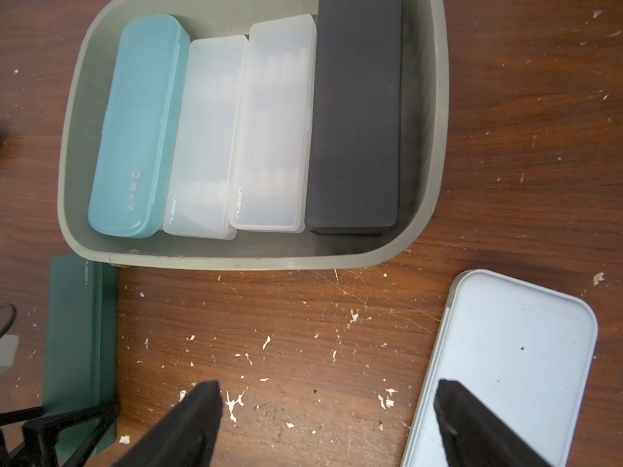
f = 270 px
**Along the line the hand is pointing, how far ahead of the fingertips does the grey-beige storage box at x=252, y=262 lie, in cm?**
roughly 11.2 cm

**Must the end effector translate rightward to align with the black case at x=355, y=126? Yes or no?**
yes

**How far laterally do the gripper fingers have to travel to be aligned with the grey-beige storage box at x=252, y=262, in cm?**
left 4.6 cm

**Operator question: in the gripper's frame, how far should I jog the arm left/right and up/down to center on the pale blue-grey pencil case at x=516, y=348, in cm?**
right 13.9 cm / down 5.6 cm

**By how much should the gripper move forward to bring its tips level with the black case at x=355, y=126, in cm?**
roughly 17.1 cm

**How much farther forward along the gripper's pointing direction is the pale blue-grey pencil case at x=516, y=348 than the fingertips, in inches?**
roughly 3.0 in

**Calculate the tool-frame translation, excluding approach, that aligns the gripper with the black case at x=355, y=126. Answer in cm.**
right 3.2 cm / up 6.9 cm

